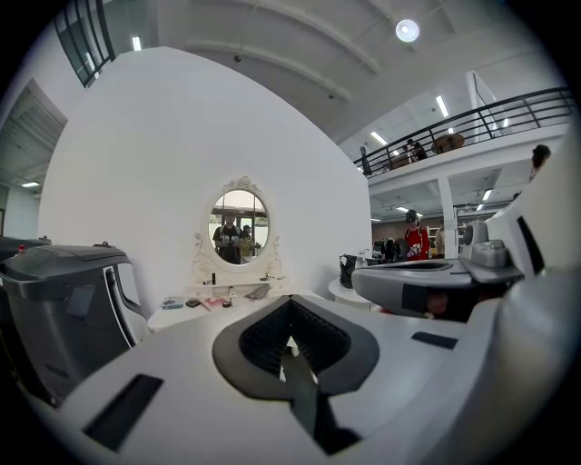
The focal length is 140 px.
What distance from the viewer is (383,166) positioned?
3.200 m

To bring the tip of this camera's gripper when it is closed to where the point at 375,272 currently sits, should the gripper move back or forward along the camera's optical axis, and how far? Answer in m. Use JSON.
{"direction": "back", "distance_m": 0.018}

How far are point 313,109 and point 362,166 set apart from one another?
7.374 feet

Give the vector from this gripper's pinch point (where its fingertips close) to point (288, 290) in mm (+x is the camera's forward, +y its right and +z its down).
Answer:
(863, -18, 382)

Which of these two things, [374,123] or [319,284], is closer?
[319,284]

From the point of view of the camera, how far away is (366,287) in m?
0.095

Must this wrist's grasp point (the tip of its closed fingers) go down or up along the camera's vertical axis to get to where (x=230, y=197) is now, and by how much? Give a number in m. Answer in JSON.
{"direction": "up", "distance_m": 0.304}

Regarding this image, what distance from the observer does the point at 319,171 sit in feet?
4.427

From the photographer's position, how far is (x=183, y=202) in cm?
77.9

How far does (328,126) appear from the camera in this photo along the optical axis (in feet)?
11.936

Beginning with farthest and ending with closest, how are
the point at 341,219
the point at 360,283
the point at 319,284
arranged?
the point at 341,219 > the point at 319,284 > the point at 360,283

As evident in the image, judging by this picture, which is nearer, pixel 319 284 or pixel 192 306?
pixel 192 306

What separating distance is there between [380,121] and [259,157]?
4544 millimetres

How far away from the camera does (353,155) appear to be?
14.324 ft

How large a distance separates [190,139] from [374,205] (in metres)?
5.516

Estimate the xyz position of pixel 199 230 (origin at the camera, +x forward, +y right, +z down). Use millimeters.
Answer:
(829, -609, -10)

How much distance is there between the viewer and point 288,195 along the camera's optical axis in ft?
3.779

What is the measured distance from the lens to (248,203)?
1006 mm

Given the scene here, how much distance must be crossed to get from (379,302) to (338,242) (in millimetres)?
1426

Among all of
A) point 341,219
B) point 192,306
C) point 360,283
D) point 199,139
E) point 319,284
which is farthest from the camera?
point 341,219

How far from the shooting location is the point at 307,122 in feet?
4.413

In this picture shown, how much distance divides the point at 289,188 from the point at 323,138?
90.4 centimetres

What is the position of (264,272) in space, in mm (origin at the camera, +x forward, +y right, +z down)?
(1026, -193, 319)

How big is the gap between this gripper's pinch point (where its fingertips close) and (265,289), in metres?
0.872

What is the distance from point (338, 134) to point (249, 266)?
4825mm

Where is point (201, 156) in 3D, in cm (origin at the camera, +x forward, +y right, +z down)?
(82.9, -63.9, -54.9)

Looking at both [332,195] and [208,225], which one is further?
[332,195]
